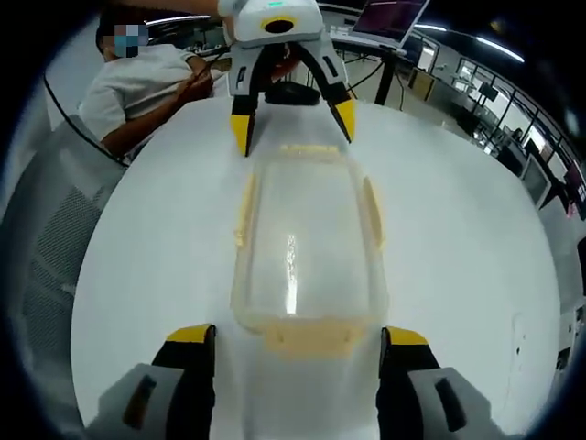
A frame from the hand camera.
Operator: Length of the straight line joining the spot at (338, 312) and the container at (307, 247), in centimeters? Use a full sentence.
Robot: A straight line from the spot at (338, 312) to the container at (307, 247) would be 5.3 centimeters long.
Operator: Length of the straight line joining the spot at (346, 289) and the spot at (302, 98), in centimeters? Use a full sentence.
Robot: A straight line from the spot at (346, 289) to the spot at (302, 98) would be 31.2 centimeters long.
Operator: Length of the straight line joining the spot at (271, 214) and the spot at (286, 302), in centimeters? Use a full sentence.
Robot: A straight line from the spot at (271, 214) to the spot at (286, 302) would be 7.4 centimeters long.
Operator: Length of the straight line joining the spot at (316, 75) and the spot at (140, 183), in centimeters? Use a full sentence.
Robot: A straight line from the spot at (316, 75) to the spot at (140, 183) would be 24.2 centimeters long.
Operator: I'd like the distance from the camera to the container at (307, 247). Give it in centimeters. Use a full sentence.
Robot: The z-distance from the camera to the container at (307, 247) is 14.7 centimeters.
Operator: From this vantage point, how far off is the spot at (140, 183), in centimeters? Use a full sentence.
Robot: Looking through the camera, the spot at (140, 183) is about 18.4 centimeters away.
